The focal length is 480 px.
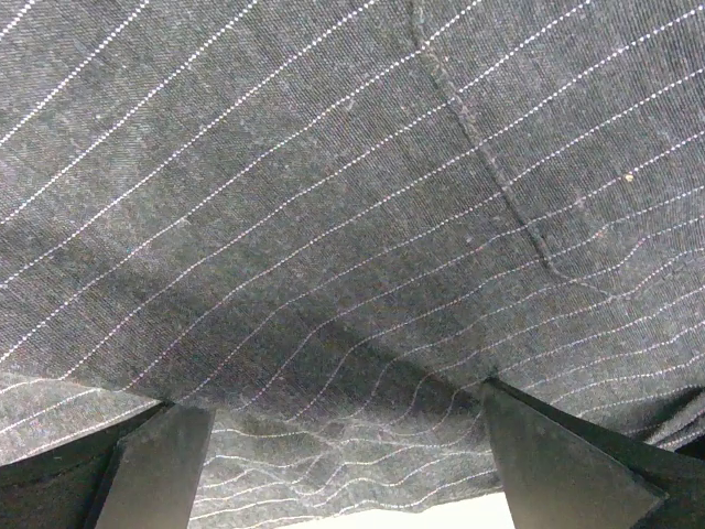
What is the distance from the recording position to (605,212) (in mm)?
102

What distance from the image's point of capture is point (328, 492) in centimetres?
17.0

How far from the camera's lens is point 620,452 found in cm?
8.0

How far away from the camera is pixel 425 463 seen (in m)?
0.16

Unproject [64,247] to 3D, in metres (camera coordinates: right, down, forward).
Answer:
(-0.064, -0.004, 0.105)

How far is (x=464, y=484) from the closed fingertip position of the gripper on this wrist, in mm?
59

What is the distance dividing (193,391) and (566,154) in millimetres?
102

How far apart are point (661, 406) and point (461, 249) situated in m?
0.09

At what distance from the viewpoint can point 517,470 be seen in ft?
0.38

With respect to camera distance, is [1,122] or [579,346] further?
[579,346]

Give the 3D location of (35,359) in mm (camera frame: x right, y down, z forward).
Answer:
(-75, 23, 113)

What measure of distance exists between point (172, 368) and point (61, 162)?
0.174 ft

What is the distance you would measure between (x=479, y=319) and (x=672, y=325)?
0.164 ft

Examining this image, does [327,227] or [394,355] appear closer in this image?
[327,227]

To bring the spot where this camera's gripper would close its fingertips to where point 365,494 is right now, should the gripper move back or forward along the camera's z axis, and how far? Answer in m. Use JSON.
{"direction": "forward", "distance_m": 0.024}

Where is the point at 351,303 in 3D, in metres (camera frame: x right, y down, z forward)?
(0.000, 0.010, 0.119)

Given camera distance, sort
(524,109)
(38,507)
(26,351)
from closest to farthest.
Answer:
(38,507) → (524,109) → (26,351)

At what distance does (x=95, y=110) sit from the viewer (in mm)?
89

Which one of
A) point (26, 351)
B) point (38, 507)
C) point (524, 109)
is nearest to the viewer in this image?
point (38, 507)

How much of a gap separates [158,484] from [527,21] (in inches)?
4.51

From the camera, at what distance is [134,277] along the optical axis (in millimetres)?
111

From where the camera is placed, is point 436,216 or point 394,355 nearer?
point 436,216

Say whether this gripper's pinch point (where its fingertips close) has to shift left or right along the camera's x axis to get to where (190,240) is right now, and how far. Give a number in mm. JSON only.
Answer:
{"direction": "left", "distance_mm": 35}

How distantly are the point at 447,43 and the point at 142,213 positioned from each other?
7.0 centimetres

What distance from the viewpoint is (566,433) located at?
91 mm

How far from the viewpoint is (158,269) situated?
111 millimetres

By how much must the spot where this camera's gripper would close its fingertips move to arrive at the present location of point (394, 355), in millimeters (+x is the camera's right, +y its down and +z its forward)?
(13, -13, -13)
